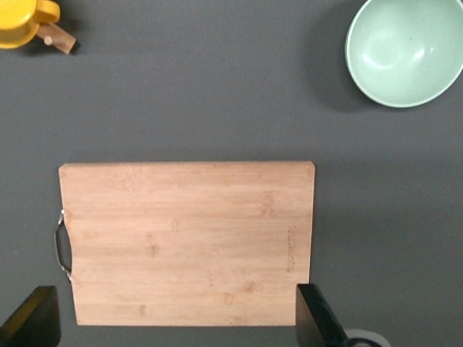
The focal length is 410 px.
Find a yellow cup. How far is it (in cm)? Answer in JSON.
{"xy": [4, 8], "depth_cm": 39.0}
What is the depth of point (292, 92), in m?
0.51
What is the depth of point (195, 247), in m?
0.55
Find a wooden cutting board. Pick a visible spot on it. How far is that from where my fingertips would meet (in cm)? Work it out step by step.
Where the fingertips would meet: pixel (178, 311), depth ≈ 16.4 cm
Wooden cutting board: pixel (181, 244), depth ≈ 54.9 cm
Ahead = object depth - fingertip depth = 54.9 - 16.4 = 38.5 cm
Right of the fingertips ≈ -2.0 cm
Down from the fingertips ≈ 5.5 cm
Total distance = √(ahead² + right² + down²) = √(38.5² + (-2.0)² + 5.5²) = 38.9 cm
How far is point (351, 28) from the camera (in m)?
0.44
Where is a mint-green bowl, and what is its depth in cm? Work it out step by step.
Position in the image: (409, 35)
Edges: (367, 1), (450, 84)
Apparent size = √((450 - 367)² + (84 - 1)²) = 117 px
Real size ≈ 13.2 cm
Depth = focal length × real size / apparent size = 410 × 13.2 / 117 = 46.3 cm
